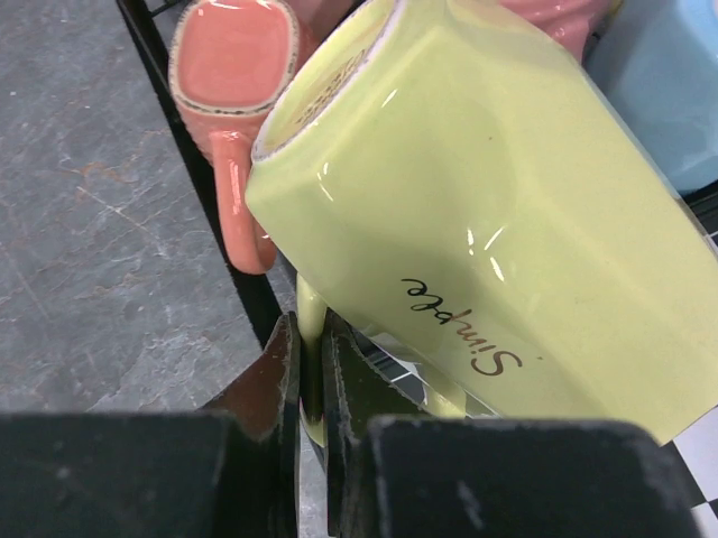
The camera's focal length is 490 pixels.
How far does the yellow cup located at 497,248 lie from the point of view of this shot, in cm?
Approximately 9.0 centimetres
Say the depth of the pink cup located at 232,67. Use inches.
Approximately 6.0 inches
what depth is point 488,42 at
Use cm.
Approximately 8.4 centimetres
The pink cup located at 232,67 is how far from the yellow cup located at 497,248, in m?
Approximately 0.110 metres
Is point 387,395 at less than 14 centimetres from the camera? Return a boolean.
True
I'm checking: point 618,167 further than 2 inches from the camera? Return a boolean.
True
